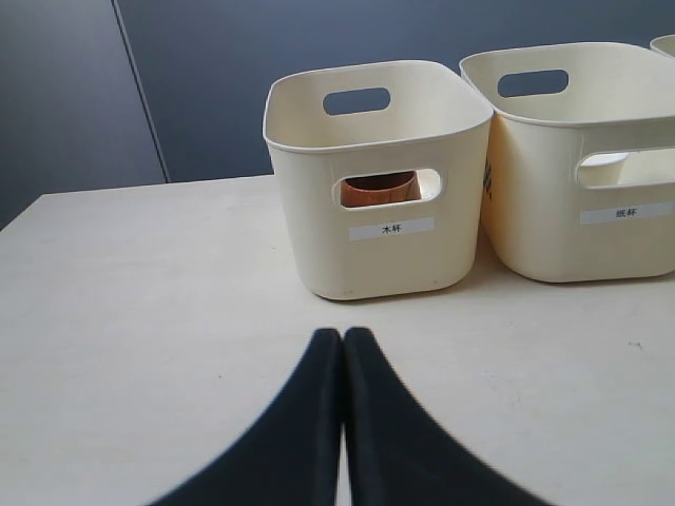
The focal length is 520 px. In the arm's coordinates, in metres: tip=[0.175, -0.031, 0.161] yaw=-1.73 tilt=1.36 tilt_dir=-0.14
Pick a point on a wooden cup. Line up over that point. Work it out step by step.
Wooden cup: pixel (378, 190)
Going straight down, the gripper lands: below the picture
Error right in the picture: about 0.030 m
Error up in the picture: about 0.364 m
Picture right, in the arm's axes = (cos(yaw), sin(yaw)) = (cos(-1.73), sin(-1.73)) = (-0.159, -0.987)
Picture up, in the arm's axes = (-sin(yaw), cos(yaw)) = (0.987, -0.159)
Move = error right * picture right + error up * picture up = 0.030 * (-0.159, -0.987) + 0.364 * (0.987, -0.159) = (0.354, -0.087) m
New position = tip + move = (0.175, -0.031) + (0.354, -0.087) = (0.529, -0.118) m
Distance to move = sqrt(0.354^2 + (-0.087)^2) = 0.365 m
Lined up before moving (within 0.02 m)? 0.365 >= 0.02, so no
